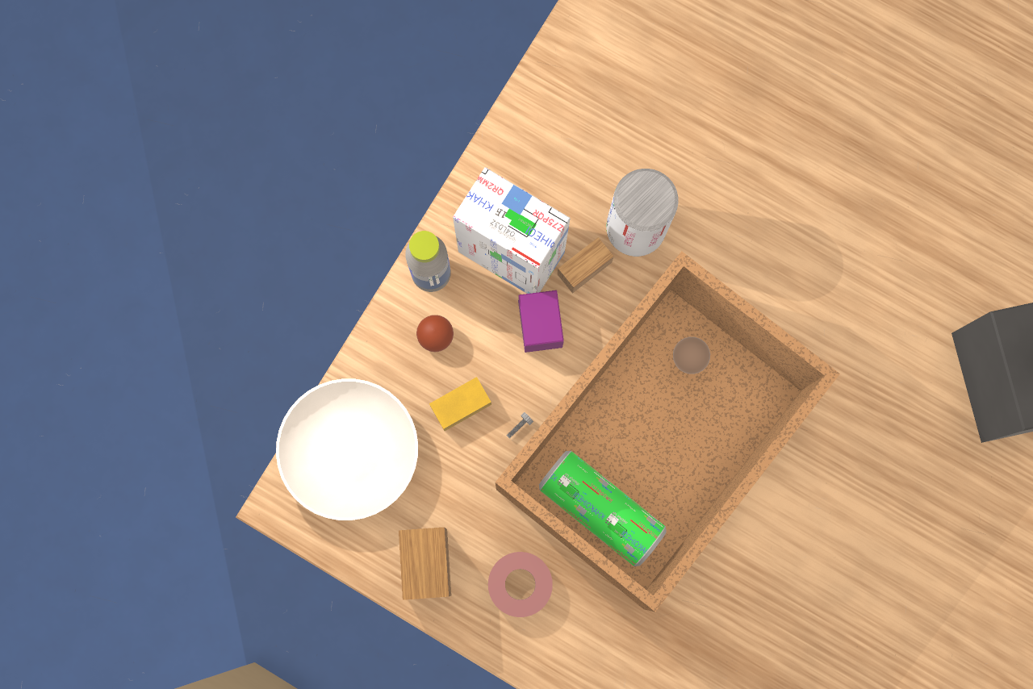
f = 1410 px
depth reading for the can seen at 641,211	143 centimeters.
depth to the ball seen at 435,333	149 centimeters.
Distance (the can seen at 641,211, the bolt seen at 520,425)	27 centimeters.
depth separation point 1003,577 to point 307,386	92 centimeters.
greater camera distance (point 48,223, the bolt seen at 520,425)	Point 48,223.
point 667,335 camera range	153 centimeters.
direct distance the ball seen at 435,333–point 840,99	53 centimeters.
